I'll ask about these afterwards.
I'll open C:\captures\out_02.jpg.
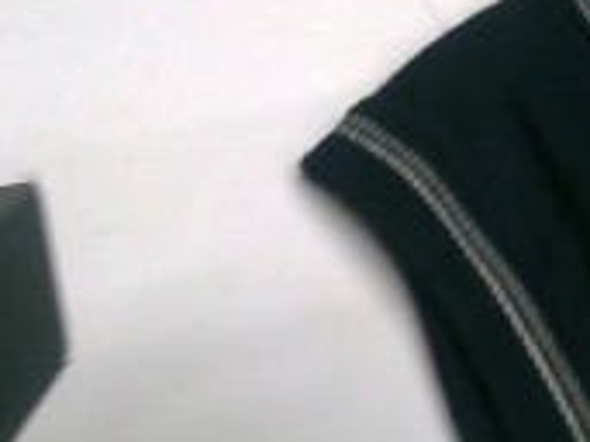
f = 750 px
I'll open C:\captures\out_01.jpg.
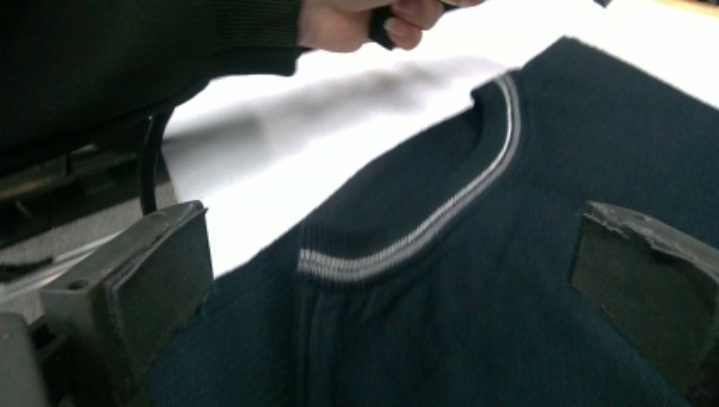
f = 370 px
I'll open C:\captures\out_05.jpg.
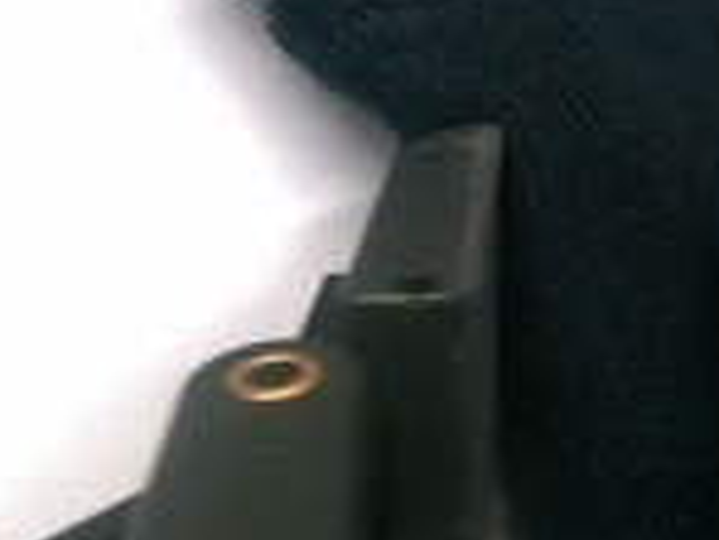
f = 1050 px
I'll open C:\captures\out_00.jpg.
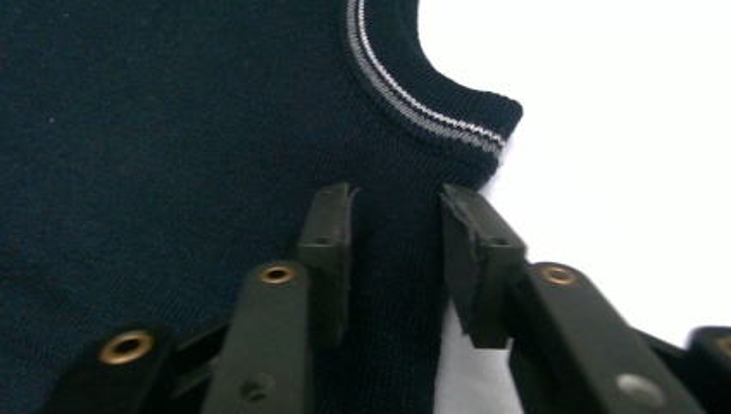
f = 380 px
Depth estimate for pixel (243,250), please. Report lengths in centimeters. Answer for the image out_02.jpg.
18.8
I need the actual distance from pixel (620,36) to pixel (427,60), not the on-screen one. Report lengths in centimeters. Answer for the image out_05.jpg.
2.4
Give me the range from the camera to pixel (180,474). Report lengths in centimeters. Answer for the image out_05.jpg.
6.7
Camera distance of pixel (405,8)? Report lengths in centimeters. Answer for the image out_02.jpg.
25.4
